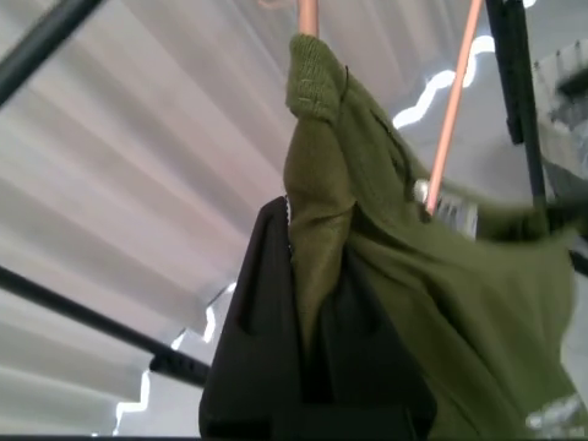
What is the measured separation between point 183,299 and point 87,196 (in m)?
0.540

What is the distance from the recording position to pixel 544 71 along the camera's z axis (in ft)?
3.003

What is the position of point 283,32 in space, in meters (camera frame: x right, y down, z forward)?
(-0.031, -0.552, 1.168)

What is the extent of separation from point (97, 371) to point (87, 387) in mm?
61

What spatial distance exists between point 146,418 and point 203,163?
98.9 cm

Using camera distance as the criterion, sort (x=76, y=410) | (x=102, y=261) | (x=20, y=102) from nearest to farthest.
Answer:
(x=20, y=102)
(x=102, y=261)
(x=76, y=410)

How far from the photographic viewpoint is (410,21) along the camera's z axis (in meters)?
1.423

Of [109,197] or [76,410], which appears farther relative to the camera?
[76,410]

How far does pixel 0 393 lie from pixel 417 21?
186.7 centimetres

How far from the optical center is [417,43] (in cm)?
148.4

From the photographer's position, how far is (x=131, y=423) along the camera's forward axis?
4.850ft

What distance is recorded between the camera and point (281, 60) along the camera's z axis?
1.198 meters

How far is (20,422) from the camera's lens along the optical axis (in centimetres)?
124.7

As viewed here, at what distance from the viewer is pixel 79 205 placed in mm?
1089

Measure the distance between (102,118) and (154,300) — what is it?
25.57 inches

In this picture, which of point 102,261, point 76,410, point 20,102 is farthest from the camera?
point 76,410

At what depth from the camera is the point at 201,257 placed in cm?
142.4

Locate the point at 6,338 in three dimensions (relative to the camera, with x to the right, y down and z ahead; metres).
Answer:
(-0.872, 0.360, 1.131)

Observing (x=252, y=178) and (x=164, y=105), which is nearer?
(x=164, y=105)

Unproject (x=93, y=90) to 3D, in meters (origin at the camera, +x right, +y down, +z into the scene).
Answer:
(-0.512, -0.335, 0.977)

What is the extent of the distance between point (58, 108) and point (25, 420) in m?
1.057

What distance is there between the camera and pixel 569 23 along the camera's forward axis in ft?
5.027

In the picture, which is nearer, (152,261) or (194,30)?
(194,30)
